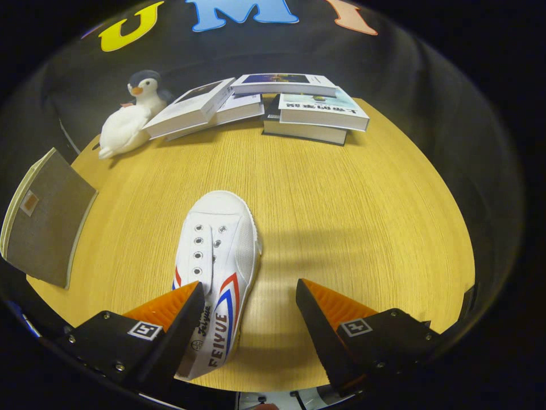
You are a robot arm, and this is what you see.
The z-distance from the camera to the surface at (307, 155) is 31.0cm.
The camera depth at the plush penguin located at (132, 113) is 30.7cm.
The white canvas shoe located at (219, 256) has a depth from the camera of 16.5cm.
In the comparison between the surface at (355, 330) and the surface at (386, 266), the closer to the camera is the surface at (355, 330).
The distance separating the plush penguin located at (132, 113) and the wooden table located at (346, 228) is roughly 52.9cm.
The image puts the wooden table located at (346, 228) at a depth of 22.9cm.
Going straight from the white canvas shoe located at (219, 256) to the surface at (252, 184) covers 14.6cm.
